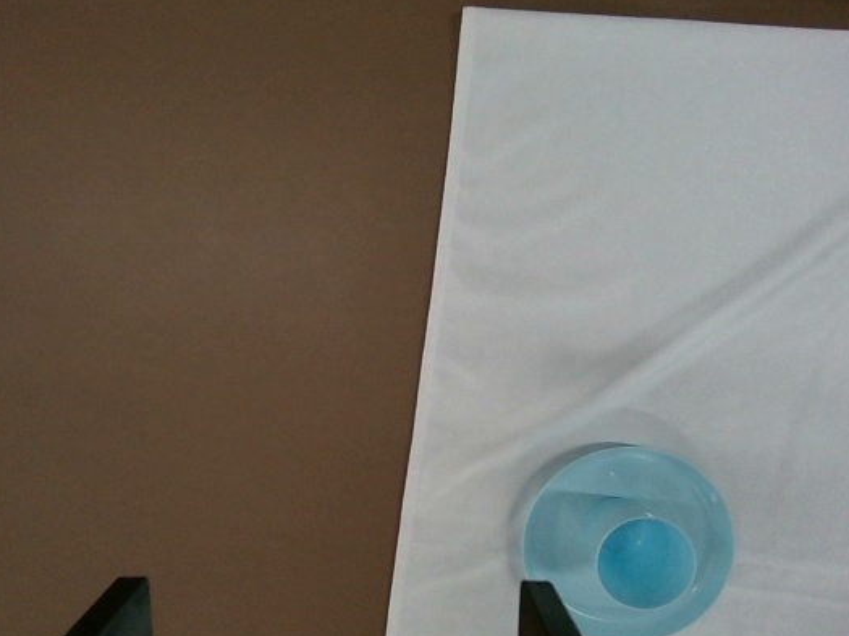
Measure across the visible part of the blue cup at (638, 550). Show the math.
Physical size ≈ 18.5 cm
Opposite edges: (558, 470), (701, 613)
Size in pixels = sqrt((701 - 558)^2 + (613 - 470)^2) = 202 px
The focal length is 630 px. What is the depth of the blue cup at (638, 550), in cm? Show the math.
Depth = focal length * physical size / size in pixels = 630 * 18.5 / 202 = 57.7 cm
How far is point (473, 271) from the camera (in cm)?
55.1
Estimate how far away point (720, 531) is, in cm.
55.6
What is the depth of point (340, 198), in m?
0.553
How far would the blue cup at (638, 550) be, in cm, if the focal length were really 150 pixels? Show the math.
Depth = focal length * physical size / size in pixels = 150 * 18.5 / 202 = 13.7 cm
